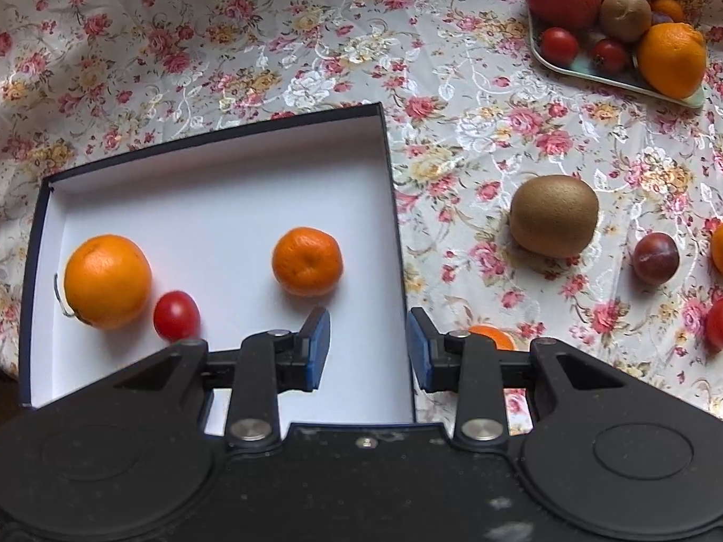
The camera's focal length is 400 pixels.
> If the arm slides the kiwi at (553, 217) to the left in the image, does that move it toward or away from the tangerine at (306, 263)?
toward
> Would taping a card over the right half of the image leave the kiwi mostly uncovered?
no
